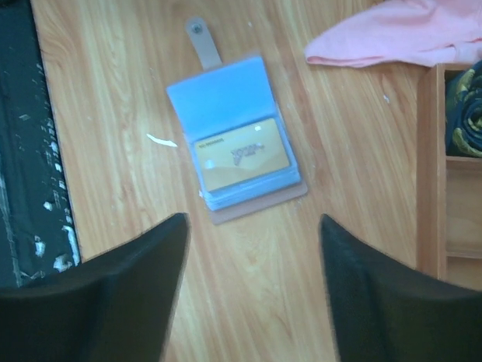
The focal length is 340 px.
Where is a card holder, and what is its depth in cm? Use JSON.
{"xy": [221, 100], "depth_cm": 33.1}
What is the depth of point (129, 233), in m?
0.346
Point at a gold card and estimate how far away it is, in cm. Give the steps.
Position in the image: (242, 154)
Opposite edges: (200, 167), (282, 141)
Size in the image = √((282 - 200)² + (167 - 141)²) = 86 px
True size ≈ 8.5 cm
Distance from the camera = focal length × true size / size in the image = 340 × 8.5 / 86 = 33.6 cm
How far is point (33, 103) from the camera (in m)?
0.371
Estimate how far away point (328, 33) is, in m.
0.355
